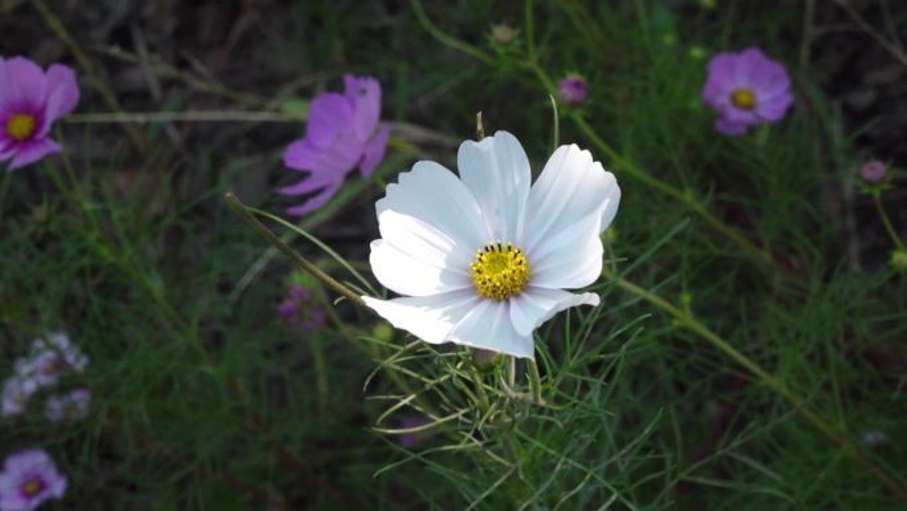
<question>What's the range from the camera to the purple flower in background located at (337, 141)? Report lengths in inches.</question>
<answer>22.1</answer>
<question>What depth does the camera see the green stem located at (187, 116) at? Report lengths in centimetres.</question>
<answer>70.2</answer>
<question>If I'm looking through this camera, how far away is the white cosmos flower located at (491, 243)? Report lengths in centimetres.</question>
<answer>44.4</answer>
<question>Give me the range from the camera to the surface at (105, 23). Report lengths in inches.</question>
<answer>34.1</answer>
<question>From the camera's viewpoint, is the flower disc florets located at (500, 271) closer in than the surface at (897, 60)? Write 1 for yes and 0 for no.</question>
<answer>1</answer>
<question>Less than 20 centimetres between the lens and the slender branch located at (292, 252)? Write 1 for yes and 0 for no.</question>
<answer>0</answer>
